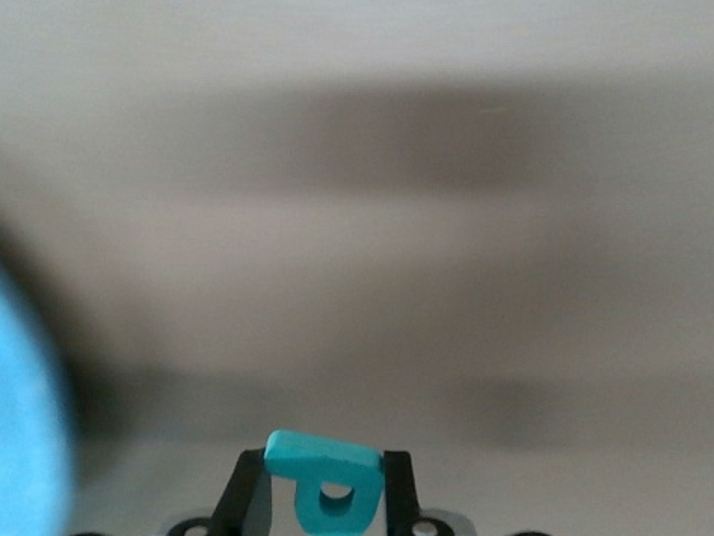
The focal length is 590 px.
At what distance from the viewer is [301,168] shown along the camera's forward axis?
6.79 inches

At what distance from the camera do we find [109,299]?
0.196 meters

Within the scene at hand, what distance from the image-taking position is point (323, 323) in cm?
19.1

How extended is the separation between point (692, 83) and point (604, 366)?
0.283 feet

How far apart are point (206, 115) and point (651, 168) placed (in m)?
0.127

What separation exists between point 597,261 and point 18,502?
8.79 inches

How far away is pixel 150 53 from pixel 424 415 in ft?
0.466

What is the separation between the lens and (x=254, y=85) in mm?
165

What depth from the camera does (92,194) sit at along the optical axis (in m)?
0.183

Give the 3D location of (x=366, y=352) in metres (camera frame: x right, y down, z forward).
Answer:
(0.003, 0.028, 0.193)

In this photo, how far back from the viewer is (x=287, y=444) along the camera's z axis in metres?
0.144

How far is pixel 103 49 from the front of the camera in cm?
16.6

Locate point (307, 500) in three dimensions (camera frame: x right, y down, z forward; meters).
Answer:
(-0.012, 0.058, 0.145)

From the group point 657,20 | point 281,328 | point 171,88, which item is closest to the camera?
point 657,20

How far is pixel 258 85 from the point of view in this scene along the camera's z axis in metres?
0.165

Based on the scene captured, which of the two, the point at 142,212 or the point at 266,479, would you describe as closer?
the point at 266,479

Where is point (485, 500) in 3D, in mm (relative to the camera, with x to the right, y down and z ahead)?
(46, 83, 209)

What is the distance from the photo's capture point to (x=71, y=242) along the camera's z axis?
190mm

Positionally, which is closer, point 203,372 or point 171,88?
point 171,88

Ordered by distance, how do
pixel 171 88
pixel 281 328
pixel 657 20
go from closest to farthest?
pixel 657 20, pixel 171 88, pixel 281 328

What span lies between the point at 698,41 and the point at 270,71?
11.3cm

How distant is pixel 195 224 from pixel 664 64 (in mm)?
140
